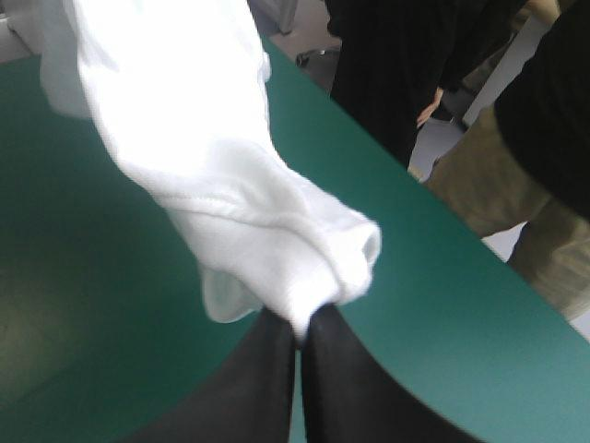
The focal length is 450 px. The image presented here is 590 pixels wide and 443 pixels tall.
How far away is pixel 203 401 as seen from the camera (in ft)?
0.228

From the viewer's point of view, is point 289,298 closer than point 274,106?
Yes

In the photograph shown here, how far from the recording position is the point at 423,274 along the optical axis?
650 millimetres

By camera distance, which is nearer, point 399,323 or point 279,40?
point 399,323

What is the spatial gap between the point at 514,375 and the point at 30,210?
2.120 feet

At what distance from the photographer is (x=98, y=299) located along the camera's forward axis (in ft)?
1.721

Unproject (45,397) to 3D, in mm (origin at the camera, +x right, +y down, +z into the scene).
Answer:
(-247, 196, 457)

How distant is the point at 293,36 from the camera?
2.231 meters

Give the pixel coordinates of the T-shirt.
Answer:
(211, 148)

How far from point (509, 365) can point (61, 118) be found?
704 mm

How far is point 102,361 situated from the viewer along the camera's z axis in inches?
19.22

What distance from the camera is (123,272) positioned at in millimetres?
549

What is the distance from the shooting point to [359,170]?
74.1cm

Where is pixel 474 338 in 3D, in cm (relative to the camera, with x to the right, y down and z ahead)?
(23.9, 18.3, 60.8)

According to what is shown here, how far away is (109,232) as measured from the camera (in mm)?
577

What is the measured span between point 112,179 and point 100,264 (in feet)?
0.425

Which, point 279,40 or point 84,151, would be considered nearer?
point 84,151

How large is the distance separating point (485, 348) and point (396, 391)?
60.1 centimetres
